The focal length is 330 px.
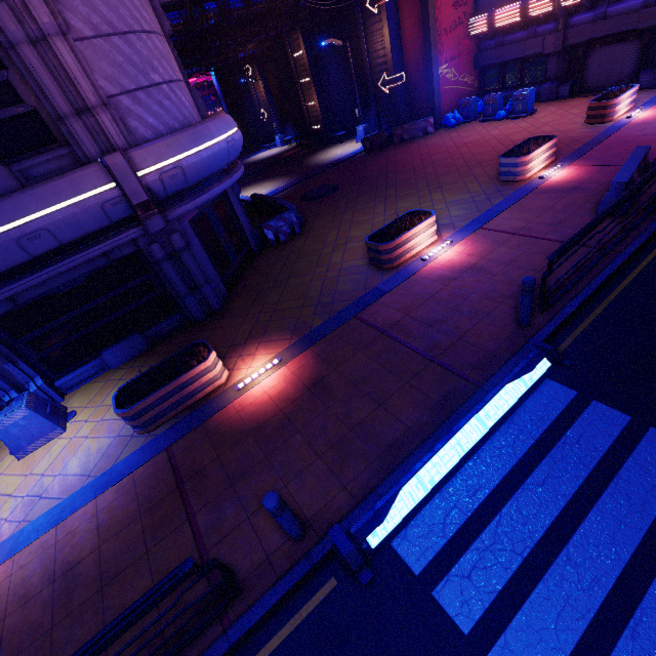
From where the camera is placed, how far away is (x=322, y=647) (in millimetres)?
3822

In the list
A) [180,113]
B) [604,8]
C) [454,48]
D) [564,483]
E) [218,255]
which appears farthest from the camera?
[454,48]

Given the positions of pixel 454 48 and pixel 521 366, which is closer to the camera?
pixel 521 366

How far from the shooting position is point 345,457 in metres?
5.35

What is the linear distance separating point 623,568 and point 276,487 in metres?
4.43

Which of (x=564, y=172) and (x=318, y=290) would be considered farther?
(x=564, y=172)

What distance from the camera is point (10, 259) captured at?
6.76 meters

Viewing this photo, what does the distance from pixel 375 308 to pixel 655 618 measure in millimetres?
6357

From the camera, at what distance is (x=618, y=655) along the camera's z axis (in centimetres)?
319

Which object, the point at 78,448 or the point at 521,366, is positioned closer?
the point at 521,366

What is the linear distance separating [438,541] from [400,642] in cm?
114

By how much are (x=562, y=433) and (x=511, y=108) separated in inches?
780

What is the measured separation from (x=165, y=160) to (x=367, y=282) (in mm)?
5769

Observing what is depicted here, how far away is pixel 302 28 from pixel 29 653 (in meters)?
32.9

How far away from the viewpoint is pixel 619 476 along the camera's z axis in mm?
4293

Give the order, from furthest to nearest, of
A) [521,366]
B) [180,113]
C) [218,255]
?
[218,255] > [180,113] > [521,366]

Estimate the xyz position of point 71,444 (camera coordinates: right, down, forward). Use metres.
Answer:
(-5.85, 2.65, 7.47)

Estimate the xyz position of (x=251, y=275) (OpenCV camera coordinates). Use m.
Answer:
(-2.74, -1.89, 11.76)

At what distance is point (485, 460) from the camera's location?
4.90 metres

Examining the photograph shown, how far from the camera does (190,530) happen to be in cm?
514

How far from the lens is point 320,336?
7926 mm

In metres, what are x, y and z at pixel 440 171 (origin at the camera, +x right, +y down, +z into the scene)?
(5.00, -6.96, 14.60)

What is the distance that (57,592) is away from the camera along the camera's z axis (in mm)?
4965
